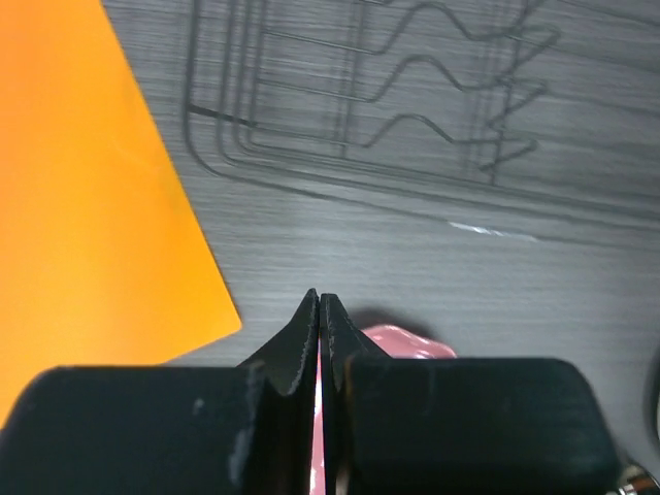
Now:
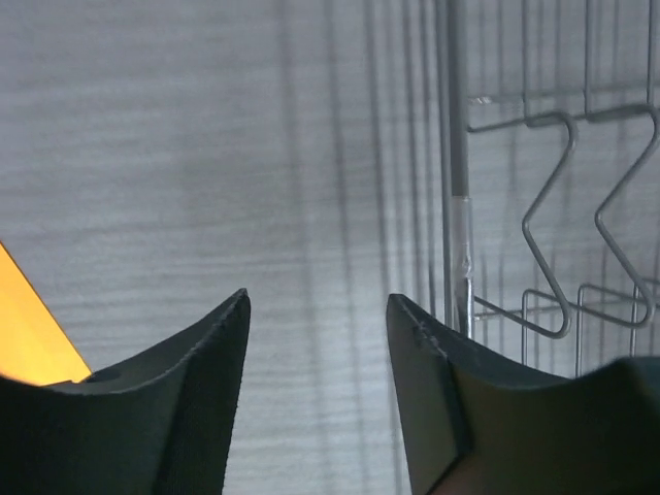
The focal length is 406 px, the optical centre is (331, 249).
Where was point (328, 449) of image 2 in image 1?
[356, 244]
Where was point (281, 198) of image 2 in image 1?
[351, 20]
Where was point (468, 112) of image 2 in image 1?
out of view
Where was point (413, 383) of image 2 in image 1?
on the gripper
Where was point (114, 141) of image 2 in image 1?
out of view
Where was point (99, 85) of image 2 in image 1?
out of view
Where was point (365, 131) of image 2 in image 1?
out of view
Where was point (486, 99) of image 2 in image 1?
out of view
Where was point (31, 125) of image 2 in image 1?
out of view
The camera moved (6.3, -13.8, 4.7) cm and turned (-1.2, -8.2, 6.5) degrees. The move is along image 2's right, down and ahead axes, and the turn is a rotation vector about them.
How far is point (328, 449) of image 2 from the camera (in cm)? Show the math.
In image 1: (356, 244)
Lens distortion: small
Corrected for the turn = (356, 244) rotated by (1.2, 8.2, -6.5) degrees = (414, 229)
Parallax in y = 229 - 449 = -220 px
Pixels from centre = 229 - 249 = -20 px
Depth = (focal length · move down - pixels from centre · move ahead) / parallax = (406 · (-13.8) - (-20) · 4.7) / (-220) = (-5602.8 - (-94)) / (-220) = -5508.8 / (-220) = 25.0 cm
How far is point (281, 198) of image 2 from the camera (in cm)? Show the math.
In image 1: (351, 20)
Lens distortion: small
Corrected for the turn = (351, 20) rotated by (1.2, 8.2, -6.5) degrees = (383, 1)
Parallax in y = 1 - 198 = -197 px
Pixels from centre = 1 - 249 = -248 px
Depth = (focal length · move down - pixels from centre · move ahead) / parallax = (406 · (-13.8) - (-248) · 4.7) / (-197) = (-5602.8 - (-1165.6)) / (-197) = -4437.2 / (-197) = 22.5 cm
